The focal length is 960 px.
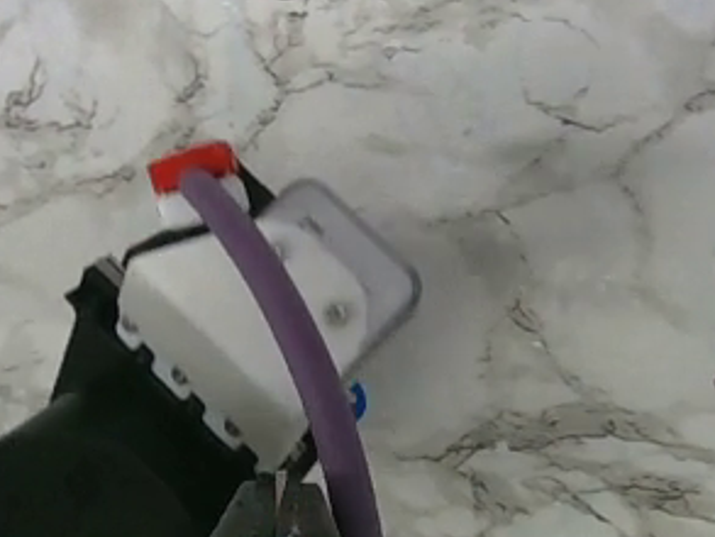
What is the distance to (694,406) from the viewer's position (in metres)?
0.32

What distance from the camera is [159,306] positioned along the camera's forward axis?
0.22m

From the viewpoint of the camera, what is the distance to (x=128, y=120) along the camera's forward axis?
0.39 meters

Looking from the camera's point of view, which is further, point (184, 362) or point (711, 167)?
point (711, 167)

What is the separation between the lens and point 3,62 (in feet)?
1.35

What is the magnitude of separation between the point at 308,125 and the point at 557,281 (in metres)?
0.11

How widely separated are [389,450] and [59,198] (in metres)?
0.18

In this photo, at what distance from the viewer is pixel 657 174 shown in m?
0.31

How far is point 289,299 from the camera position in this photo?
0.537 feet

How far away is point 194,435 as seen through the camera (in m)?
0.26

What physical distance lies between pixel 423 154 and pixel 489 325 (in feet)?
0.21

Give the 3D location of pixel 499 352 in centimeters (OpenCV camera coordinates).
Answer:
(5.1, 3.1, 34.8)

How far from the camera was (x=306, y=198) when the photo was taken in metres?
0.22

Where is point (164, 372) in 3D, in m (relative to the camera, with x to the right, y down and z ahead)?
(-0.051, 0.027, 0.248)

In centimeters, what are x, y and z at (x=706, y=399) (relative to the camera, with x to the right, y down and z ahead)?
(11.7, 4.4, 32.1)

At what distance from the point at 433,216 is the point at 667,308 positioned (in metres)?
0.09

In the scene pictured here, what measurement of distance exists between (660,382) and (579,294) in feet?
0.13

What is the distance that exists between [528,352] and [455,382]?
0.03 metres

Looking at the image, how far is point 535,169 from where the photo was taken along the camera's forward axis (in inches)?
12.87
